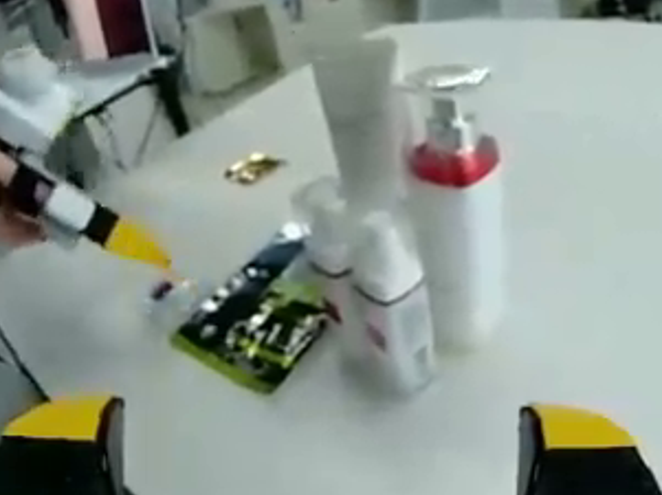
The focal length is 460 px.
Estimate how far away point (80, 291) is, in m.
0.423
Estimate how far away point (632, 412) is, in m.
0.181
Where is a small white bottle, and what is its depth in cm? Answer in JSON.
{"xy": [392, 298], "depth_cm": 20.4}
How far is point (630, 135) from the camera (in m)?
0.422
